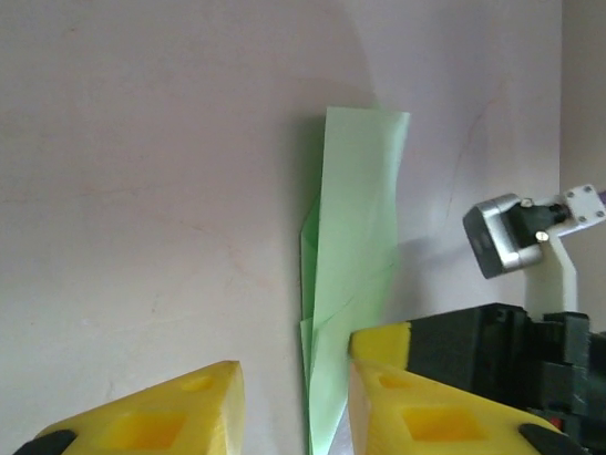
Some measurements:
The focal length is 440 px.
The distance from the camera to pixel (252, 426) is 200 mm.
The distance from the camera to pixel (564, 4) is 522 mm.
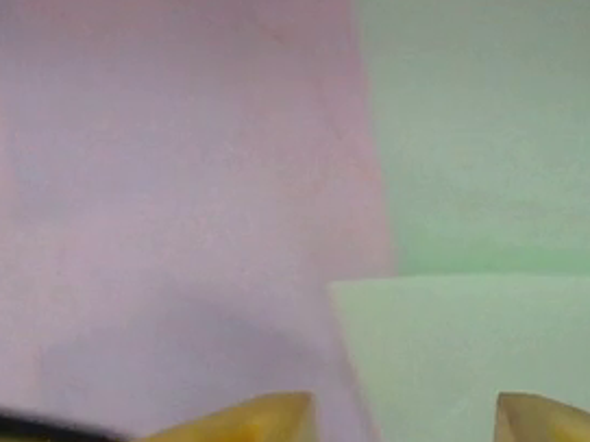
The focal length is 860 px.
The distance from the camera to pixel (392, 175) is 186 mm.
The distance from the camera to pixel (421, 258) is 186 mm.
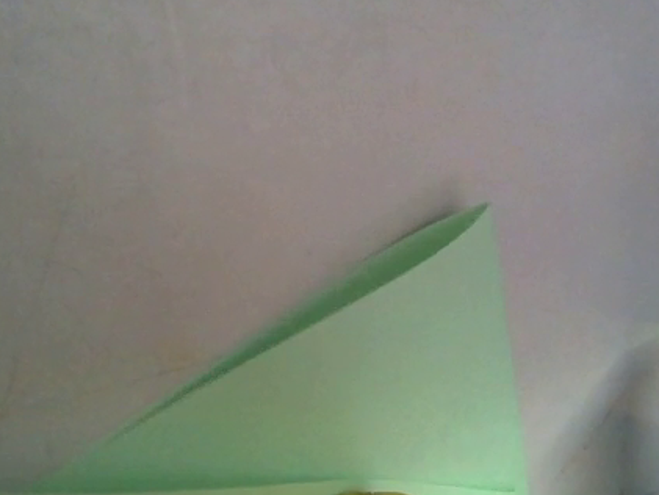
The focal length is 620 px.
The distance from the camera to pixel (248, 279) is 78 mm.
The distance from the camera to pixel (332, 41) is 82 mm.
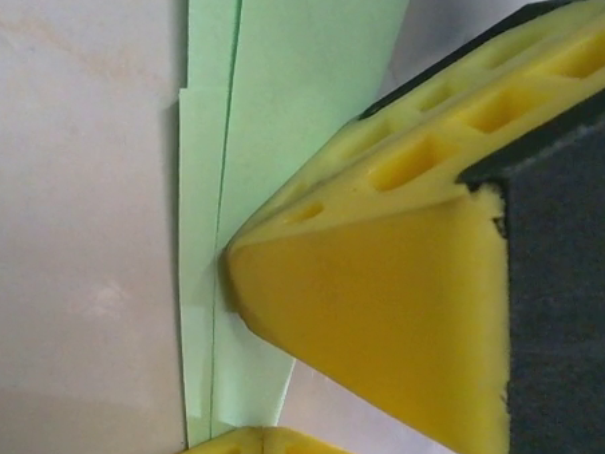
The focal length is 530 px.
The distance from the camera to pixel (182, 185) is 71 mm.
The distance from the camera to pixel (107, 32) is 60 mm.
